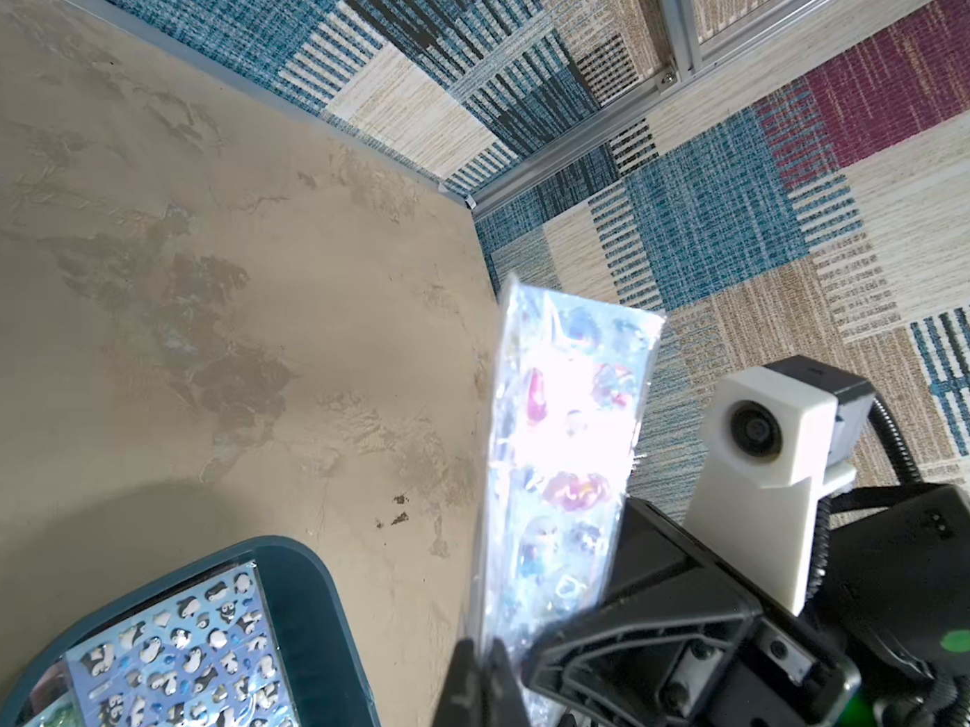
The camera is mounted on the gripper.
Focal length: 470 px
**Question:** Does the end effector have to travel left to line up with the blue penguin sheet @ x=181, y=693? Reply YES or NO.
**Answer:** YES

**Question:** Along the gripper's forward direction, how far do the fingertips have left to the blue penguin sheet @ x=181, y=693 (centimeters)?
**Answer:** 8.6 centimeters

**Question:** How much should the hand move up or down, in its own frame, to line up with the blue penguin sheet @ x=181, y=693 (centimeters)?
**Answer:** 14.9 centimeters down

